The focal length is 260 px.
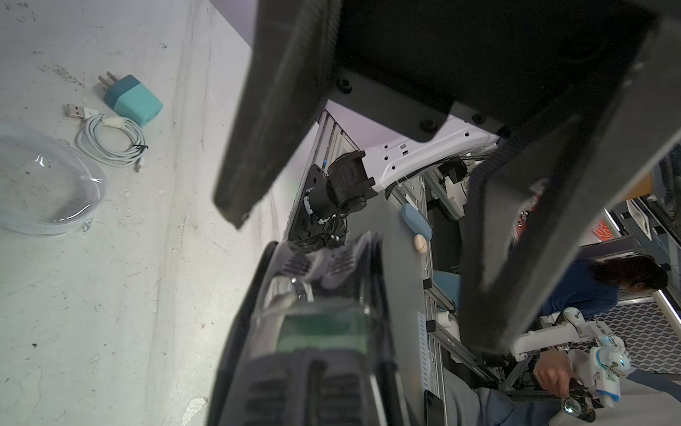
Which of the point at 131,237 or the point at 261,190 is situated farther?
the point at 131,237

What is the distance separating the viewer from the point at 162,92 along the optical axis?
0.373m

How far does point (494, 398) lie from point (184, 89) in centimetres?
115.1

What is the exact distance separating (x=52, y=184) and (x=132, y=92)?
13.2 centimetres

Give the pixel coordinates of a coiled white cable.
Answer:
[111, 142]

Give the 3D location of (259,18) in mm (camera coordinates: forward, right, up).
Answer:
(67, -21, 46)

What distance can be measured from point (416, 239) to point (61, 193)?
2.697 feet

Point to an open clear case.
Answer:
(21, 181)

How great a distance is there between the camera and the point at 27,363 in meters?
0.195

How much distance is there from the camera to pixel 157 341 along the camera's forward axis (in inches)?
10.42

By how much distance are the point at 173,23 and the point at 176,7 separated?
4.4 centimetres

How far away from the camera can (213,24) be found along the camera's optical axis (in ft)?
1.668

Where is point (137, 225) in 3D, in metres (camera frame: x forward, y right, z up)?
(0.288, -0.231, -0.014)

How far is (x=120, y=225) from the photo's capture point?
0.276 m

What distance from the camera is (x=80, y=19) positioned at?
0.320 metres

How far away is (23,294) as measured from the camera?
0.206 meters

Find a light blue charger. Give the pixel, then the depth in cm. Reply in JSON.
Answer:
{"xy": [133, 99], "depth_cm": 30.9}

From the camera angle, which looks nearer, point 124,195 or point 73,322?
point 73,322

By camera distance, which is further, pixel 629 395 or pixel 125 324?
pixel 629 395

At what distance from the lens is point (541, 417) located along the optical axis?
0.817m
